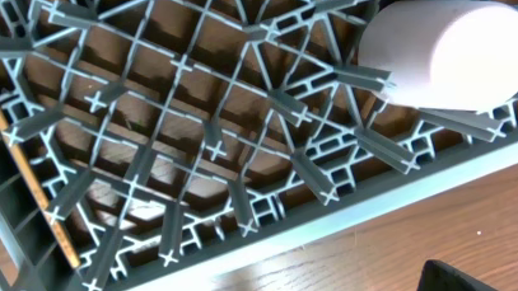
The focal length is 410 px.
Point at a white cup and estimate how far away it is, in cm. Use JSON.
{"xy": [453, 46], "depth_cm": 21.6}
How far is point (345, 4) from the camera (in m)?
0.243
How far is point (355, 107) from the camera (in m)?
0.318
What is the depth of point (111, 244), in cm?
31.2
